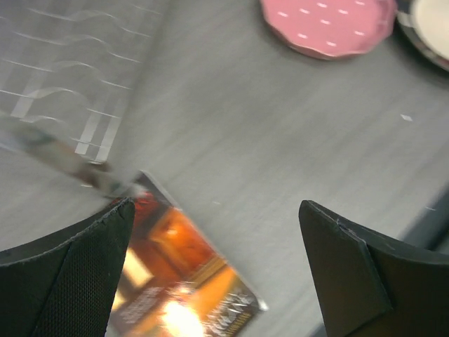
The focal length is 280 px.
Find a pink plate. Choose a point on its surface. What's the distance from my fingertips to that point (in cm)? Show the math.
Where the fingertips would meet: pixel (218, 203), depth ~ 14.9 cm
Pink plate: pixel (327, 29), depth ~ 40.0 cm
Forward = object depth - fingertip depth = 40.0 - 14.9 = 25.1 cm
Right of the fingertips ~ 15.4 cm
Down from the fingertips ~ -22.3 cm
Distance = sqrt(forward**2 + right**2 + down**2) = sqrt(25.1**2 + 15.4**2 + (-22.3)**2) = 36.9 cm
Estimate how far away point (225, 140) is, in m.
0.350
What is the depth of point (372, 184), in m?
0.343
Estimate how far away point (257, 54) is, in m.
0.391
